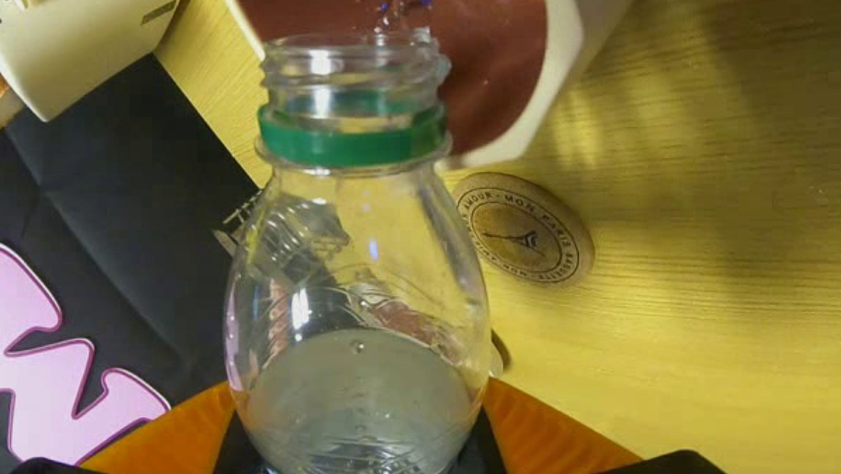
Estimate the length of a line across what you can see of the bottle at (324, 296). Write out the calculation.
Physical span ≈ 5.0 cm
Edge pixels: (225, 304), (483, 285)
Span in the image = √((483 − 225)² + (304 − 285)²) = 259 px
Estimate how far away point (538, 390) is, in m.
0.481
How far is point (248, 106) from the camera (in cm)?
43.2
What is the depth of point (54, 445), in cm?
46.1
